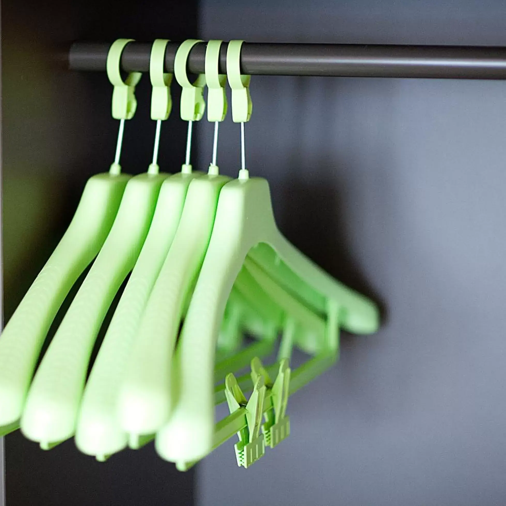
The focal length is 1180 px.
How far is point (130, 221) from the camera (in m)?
0.831
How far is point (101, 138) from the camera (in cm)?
98.5
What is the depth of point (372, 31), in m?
1.112
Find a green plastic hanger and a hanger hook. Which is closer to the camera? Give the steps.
Green plastic hanger: at (211, 300), depth: about 76.4 cm
Hanger hook: at (239, 96), depth: about 85.7 cm
Comparison: 76.4 < 85.7
Answer: green plastic hanger
